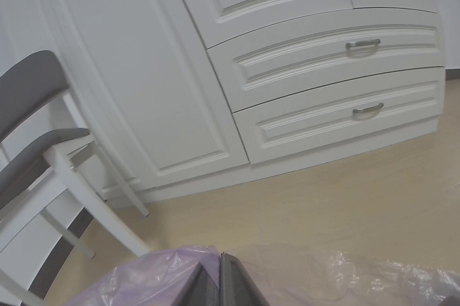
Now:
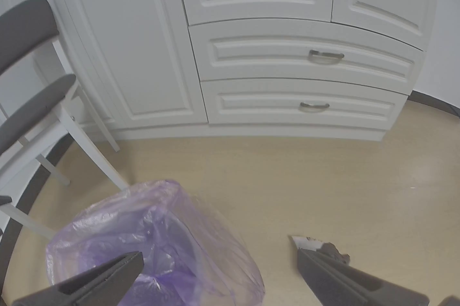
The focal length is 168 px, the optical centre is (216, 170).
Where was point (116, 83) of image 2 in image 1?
[136, 136]
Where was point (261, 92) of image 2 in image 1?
[306, 108]
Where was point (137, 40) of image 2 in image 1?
[152, 80]
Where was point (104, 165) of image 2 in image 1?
[122, 233]
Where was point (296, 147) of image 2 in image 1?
[361, 166]
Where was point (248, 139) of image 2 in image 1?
[302, 172]
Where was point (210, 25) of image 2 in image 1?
[230, 42]
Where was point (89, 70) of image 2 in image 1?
[105, 125]
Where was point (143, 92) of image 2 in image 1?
[167, 141]
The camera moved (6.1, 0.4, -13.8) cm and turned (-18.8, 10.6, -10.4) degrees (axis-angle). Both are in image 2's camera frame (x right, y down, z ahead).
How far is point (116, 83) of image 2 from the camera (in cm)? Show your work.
Same point in image 1: (136, 136)
Lens distortion: too large to triangulate
Estimated depth ≈ 54.7 cm
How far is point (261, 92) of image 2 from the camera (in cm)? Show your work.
Same point in image 1: (306, 108)
Lens distortion: too large to triangulate
Estimated depth ≈ 52.1 cm
